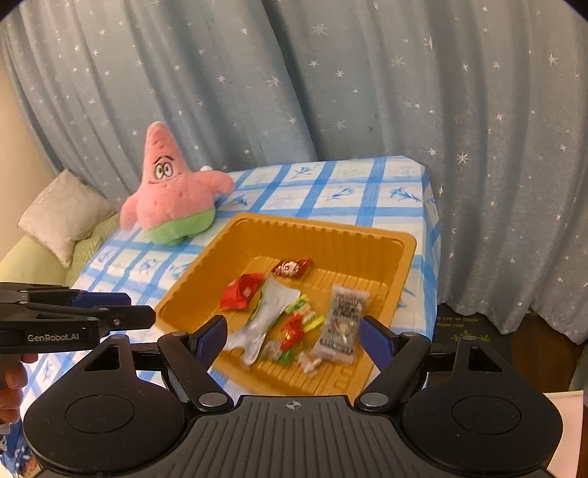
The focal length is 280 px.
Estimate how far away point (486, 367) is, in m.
0.068
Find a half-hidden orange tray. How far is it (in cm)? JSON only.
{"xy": [368, 259], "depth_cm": 32.4}
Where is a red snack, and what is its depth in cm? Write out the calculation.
Position in the image: (237, 294)
Endpoints: (229, 284), (251, 297)
Apparent size = √((251 − 229)² + (297 − 284)²) = 26 px
Physical size ≈ 3.6 cm
Distance = focal length × physical size / apparent size = 280 × 3.6 / 26 = 38.8 cm
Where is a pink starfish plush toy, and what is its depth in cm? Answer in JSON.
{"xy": [172, 204], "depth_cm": 46.8}
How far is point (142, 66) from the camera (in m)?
0.609
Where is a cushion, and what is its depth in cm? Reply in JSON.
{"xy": [64, 214], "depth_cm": 100.8}
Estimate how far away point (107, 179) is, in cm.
110.2
